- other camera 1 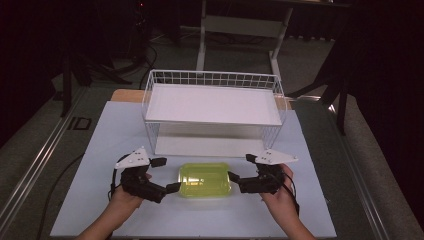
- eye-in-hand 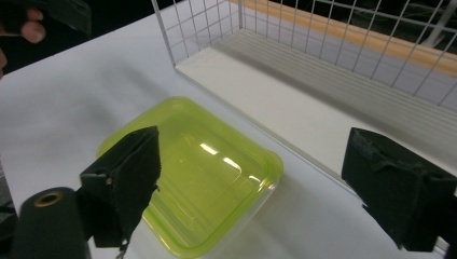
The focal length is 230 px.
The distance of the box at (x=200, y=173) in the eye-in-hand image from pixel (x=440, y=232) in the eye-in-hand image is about 21 centimetres.
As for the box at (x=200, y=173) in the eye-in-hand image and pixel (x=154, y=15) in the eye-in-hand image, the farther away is pixel (x=154, y=15) in the eye-in-hand image.
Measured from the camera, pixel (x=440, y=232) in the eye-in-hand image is 6 centimetres away.
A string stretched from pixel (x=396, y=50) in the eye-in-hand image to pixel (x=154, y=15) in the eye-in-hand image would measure 48 centimetres.
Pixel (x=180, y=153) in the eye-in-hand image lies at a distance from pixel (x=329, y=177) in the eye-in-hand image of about 16 centimetres.
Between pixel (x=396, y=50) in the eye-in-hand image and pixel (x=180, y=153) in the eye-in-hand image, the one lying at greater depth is pixel (x=396, y=50) in the eye-in-hand image.
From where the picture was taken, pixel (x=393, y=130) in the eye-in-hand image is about 25 centimetres away.
